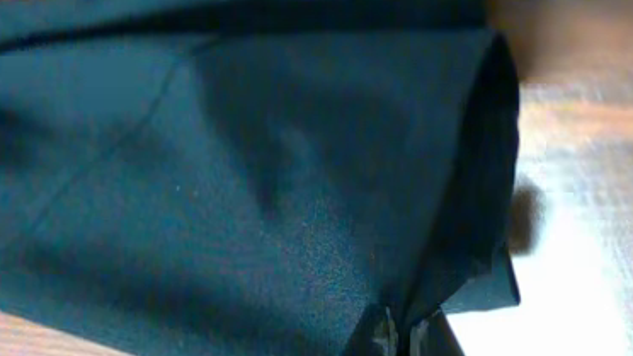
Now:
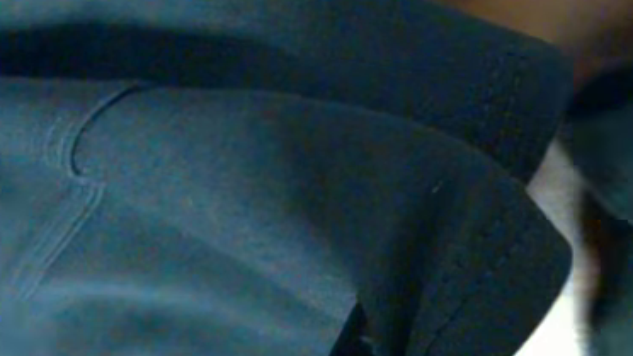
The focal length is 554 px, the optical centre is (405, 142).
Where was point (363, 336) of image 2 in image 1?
on the gripper
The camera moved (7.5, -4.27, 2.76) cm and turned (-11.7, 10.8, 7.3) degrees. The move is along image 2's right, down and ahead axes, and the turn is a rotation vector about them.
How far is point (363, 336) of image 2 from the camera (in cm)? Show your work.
In image 1: it moves with the camera, so can't triangulate
Depth ≈ 7.8 cm
